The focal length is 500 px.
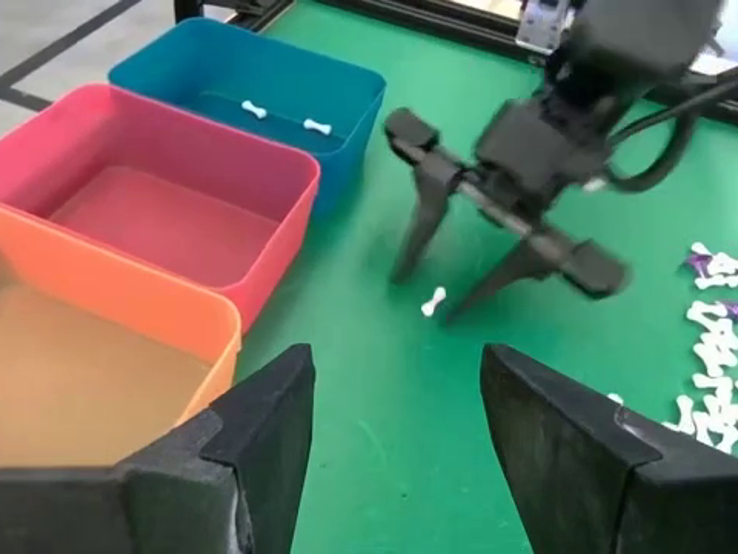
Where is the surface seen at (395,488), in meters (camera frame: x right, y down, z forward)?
(0.015, 0.118, 0.276)

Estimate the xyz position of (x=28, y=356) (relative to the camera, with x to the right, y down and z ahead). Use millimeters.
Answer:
(-196, 46, 277)

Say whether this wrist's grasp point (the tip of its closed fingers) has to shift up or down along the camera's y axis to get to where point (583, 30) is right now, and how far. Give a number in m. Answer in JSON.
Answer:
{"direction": "up", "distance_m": 0.143}

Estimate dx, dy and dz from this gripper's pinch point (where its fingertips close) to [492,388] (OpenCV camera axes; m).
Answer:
(0.018, 0.002, -0.010)

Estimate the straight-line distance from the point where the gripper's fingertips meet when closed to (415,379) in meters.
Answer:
0.22

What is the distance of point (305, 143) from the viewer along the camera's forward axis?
0.44 metres

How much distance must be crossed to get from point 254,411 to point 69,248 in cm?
23.8

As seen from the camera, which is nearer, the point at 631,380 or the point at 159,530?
the point at 159,530

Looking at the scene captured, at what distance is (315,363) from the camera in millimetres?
315

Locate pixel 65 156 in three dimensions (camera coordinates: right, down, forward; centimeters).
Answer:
(-21.0, -8.4, 33.6)

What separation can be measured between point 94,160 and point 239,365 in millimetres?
197

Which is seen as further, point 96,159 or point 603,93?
point 96,159

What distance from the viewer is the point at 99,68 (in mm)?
1747

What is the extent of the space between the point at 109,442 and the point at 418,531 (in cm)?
17.1

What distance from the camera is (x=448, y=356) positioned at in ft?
1.10

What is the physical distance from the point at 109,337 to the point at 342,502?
6.58 inches

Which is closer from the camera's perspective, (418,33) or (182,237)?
(182,237)

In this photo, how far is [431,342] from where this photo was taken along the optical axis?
34.0cm

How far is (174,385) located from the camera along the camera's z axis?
28.3 cm

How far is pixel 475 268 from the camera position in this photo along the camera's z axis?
38.8 cm

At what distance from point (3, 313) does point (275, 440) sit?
0.979ft

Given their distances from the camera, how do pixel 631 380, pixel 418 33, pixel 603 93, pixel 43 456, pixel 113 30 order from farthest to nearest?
1. pixel 113 30
2. pixel 418 33
3. pixel 631 380
4. pixel 603 93
5. pixel 43 456

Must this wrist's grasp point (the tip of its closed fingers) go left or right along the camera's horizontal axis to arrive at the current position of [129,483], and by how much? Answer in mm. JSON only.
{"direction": "left", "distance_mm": 24}

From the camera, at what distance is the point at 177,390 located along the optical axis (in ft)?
0.92

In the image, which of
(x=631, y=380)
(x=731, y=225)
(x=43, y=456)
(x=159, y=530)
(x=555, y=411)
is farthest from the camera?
(x=731, y=225)

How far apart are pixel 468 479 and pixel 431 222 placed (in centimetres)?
16.5

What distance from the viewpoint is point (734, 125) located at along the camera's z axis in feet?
1.95
